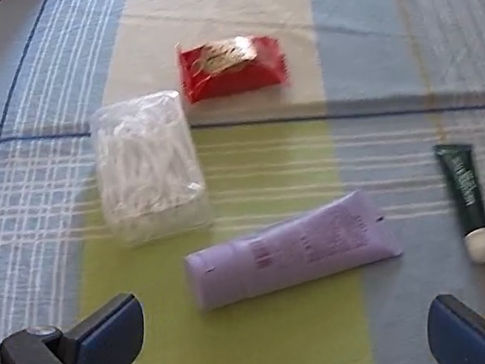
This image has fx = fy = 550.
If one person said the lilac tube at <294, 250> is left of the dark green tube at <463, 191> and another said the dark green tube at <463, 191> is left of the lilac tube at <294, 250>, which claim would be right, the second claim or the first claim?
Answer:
the first claim
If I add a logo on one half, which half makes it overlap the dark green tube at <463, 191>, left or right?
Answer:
right
